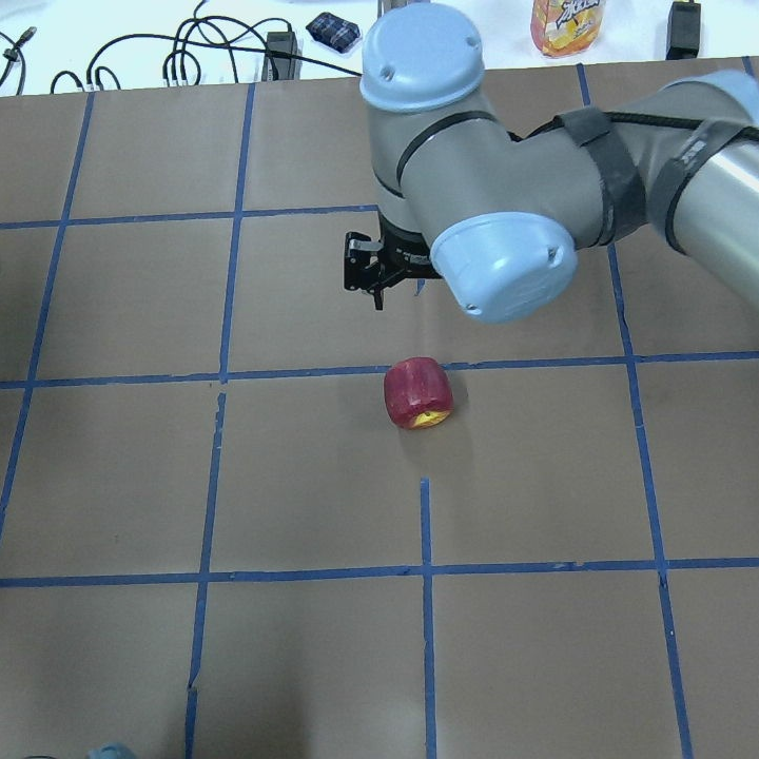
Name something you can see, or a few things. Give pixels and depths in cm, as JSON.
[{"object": "black power adapter", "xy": [682, 40], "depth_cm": 115.2}, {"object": "black cable bundle", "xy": [218, 38], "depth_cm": 122.5}, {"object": "dark checkered pouch", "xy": [328, 28], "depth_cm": 121.0}, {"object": "orange juice bottle", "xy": [559, 27], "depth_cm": 114.0}, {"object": "black power brick", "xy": [279, 41], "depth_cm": 120.8}]
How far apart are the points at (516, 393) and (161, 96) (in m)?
0.697
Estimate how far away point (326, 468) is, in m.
0.837
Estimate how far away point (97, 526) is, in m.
0.827
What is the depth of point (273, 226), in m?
0.984
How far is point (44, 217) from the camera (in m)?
1.007
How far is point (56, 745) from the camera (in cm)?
73.6
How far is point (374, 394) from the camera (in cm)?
86.8
